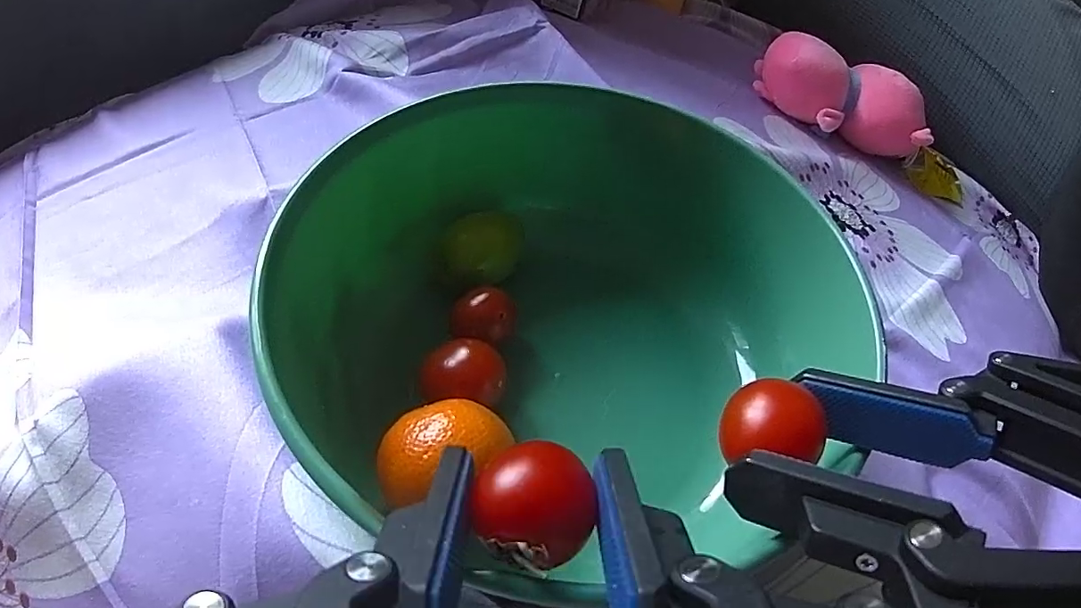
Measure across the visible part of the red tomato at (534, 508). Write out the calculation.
True size ~ 2.6 cm
Opposite edges: (519, 564), (552, 442)
Apparent size = sqrt((552 - 519)**2 + (564 - 442)**2) = 126 px
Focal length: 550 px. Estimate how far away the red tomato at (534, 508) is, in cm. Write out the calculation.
Depth = focal length * true size / apparent size = 550 * 2.6 / 126 = 11.3 cm
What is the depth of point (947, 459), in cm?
10.9
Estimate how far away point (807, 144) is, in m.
0.415
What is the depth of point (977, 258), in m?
0.373
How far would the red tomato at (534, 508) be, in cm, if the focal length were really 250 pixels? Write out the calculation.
Depth = focal length * true size / apparent size = 250 * 2.6 / 126 = 5.2 cm
